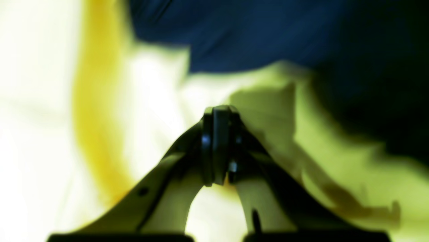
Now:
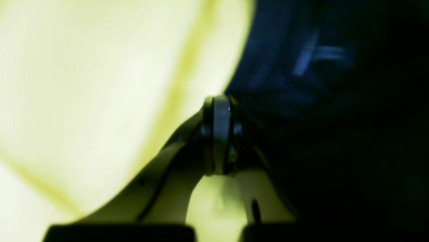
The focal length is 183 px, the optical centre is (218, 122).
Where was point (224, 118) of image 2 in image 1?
moved
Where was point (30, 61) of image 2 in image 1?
out of view
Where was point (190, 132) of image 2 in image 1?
on the gripper
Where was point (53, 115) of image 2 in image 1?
[30, 28]
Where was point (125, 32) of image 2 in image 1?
out of view
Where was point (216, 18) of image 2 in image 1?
out of view
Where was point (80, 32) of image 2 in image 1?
out of view
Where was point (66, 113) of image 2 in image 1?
[39, 22]
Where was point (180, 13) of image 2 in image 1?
out of view
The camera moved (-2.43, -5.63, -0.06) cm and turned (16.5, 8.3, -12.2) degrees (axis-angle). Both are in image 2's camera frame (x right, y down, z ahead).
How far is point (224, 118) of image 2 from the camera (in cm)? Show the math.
Same point in image 1: it moved, so can't triangulate
Estimated depth ≈ 9.4 cm
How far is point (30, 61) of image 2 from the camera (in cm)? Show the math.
Same point in image 1: out of view, so can't triangulate
Estimated depth ≈ 13.6 cm
